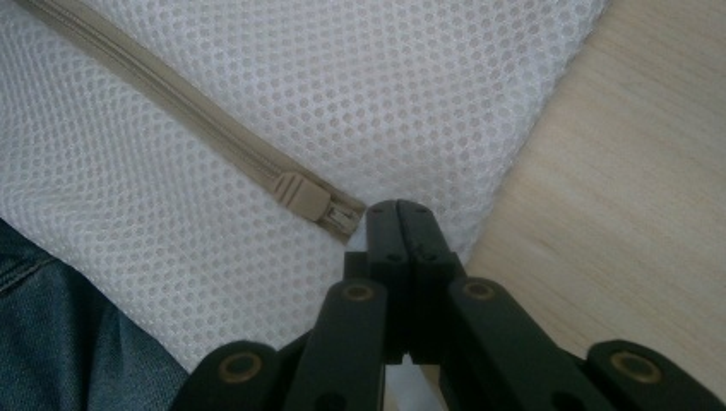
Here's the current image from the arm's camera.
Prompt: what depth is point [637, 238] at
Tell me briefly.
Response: Seen from the camera, point [637, 238] lies at a depth of 10.1 cm.

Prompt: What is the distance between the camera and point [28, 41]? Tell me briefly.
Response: Point [28, 41] lies at roughly 13.7 cm from the camera.

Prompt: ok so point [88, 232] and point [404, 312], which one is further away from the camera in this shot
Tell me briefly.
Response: Comparing point [88, 232] with point [404, 312], the object at greater depth is point [88, 232].

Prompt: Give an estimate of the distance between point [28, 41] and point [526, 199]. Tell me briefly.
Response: In the real scene, point [28, 41] and point [526, 199] are separated by 18.3 cm, point to point.

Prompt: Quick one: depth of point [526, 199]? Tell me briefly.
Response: The depth of point [526, 199] is 10.6 cm.

